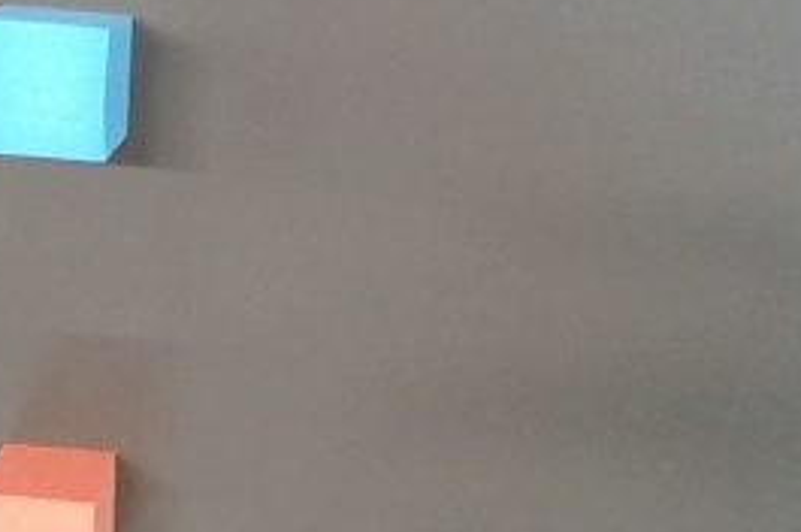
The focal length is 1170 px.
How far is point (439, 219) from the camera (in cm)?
59.0
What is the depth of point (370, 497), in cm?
63.5
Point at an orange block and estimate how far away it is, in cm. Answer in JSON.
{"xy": [40, 506], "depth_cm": 57.3}
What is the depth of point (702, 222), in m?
0.59
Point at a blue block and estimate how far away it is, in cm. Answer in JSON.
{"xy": [46, 68], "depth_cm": 51.0}
